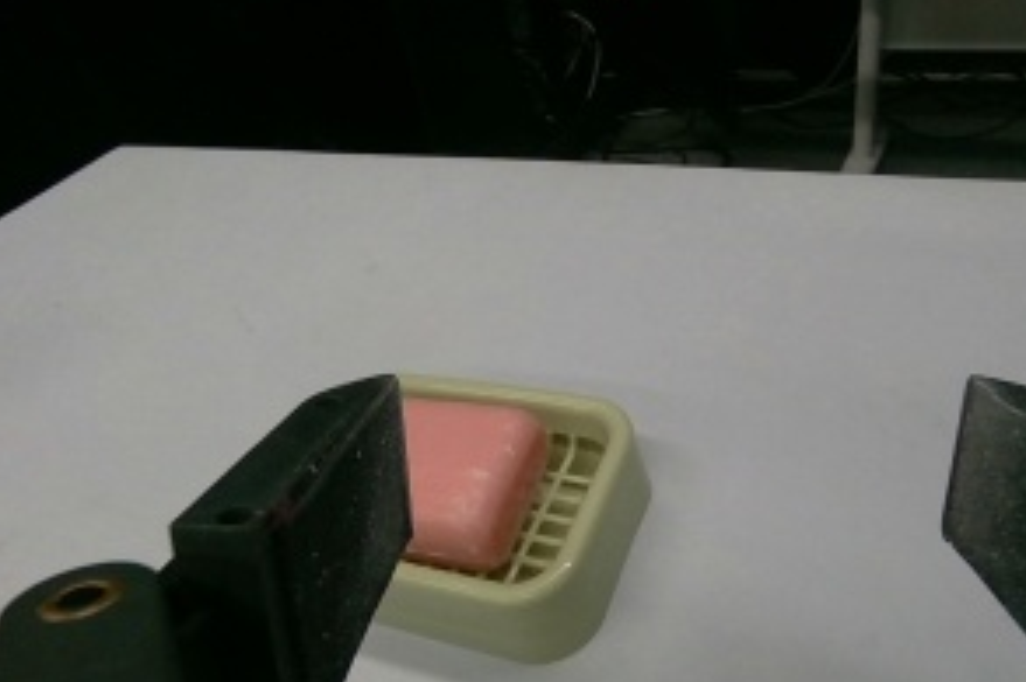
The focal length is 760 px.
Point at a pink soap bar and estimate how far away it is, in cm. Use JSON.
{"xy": [474, 442], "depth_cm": 24.7}
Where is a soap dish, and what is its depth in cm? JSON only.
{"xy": [520, 613], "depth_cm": 21.8}
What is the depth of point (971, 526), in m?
0.098
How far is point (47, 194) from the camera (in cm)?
58.1
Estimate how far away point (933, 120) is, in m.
1.686
